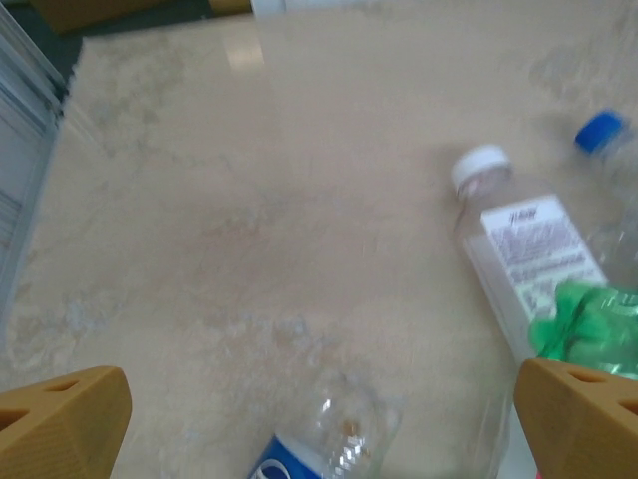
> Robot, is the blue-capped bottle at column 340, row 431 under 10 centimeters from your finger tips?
No
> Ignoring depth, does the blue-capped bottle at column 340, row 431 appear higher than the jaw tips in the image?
No
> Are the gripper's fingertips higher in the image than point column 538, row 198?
No
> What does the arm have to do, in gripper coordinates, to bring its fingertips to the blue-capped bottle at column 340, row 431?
Right 1.4 centimeters, down 13.9 centimeters, forward 9.2 centimeters
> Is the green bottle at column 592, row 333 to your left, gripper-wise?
No
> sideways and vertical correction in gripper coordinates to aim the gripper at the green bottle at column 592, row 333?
Right 11.5 centimeters, down 3.5 centimeters
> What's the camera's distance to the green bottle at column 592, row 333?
16.2 centimeters
